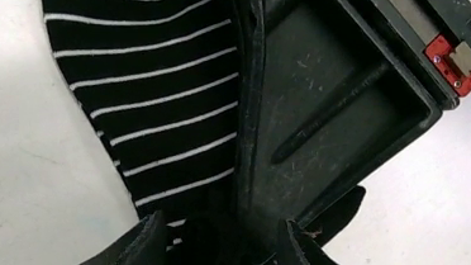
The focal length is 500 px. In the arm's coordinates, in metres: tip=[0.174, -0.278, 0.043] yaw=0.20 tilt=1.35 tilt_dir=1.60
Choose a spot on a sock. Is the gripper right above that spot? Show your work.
Sock: at (138, 25)
Where the gripper would land: (184, 243)
Offset right in the image ≈ -0.023 m
Offset up in the image ≈ 0.081 m
Image right, in the arm's axes = (cos(yaw), sin(yaw)) = (cos(0.20), sin(0.20)) = (0.980, 0.199)
Image up, in the arm's axes = (-sin(yaw), cos(yaw)) = (-0.199, 0.980)
Move = offset right * image right + offset up * image up = -0.023 * (0.980, 0.199) + 0.081 * (-0.199, 0.980) = (-0.039, 0.075) m
Target = tip + move = (0.174, -0.278) + (-0.039, 0.075) = (0.135, -0.203) m
Length of the move = sqrt((-0.039)^2 + 0.075^2) = 0.085 m
Lined up (within 0.02 m)? 0.085 >= 0.02, so no
